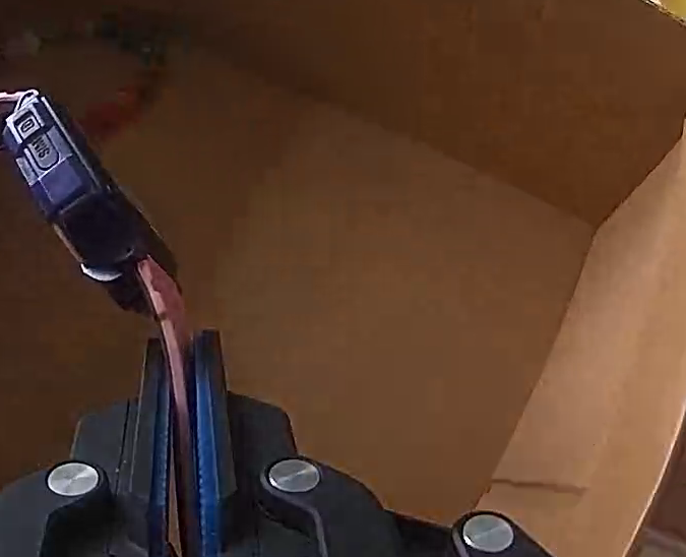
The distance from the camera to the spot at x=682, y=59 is 157 mm.
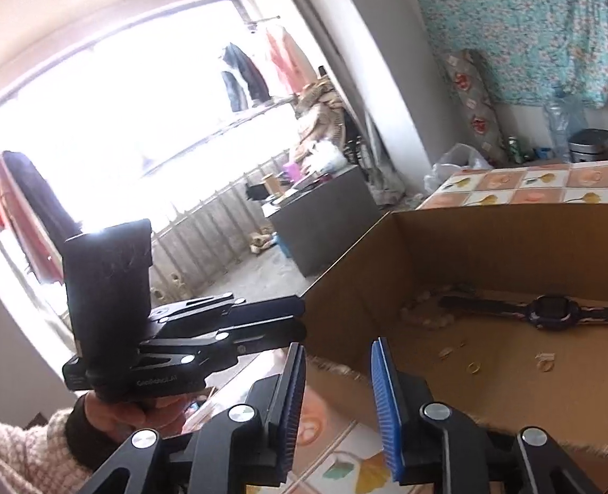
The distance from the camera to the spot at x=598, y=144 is 1046 mm.
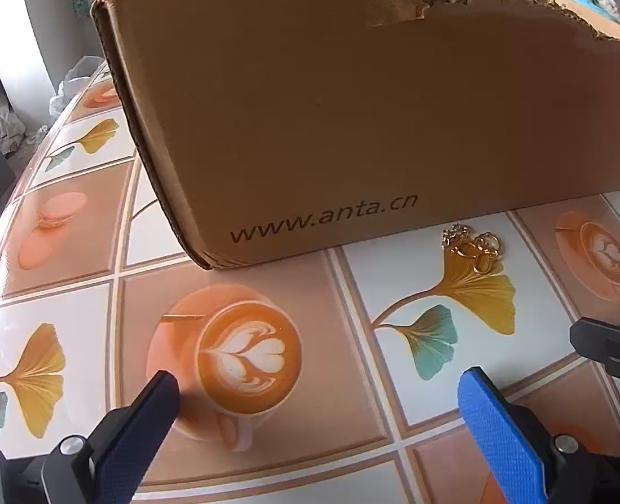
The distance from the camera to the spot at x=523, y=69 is 94 mm.
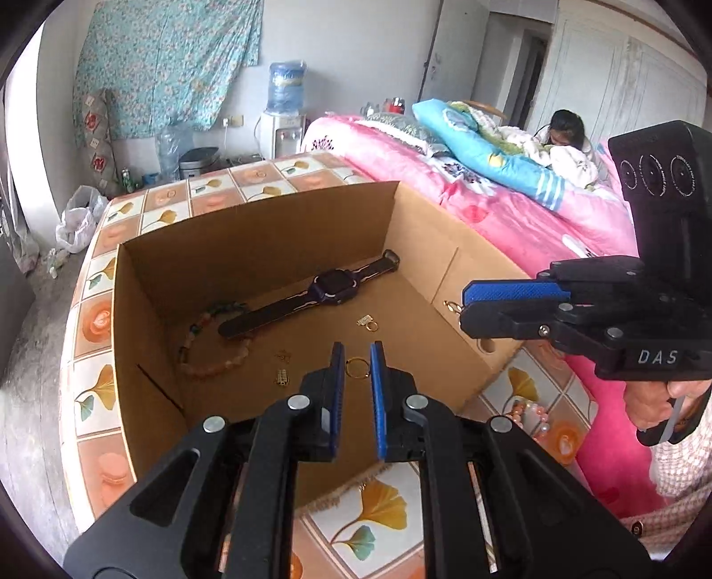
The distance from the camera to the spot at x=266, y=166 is 569 mm.
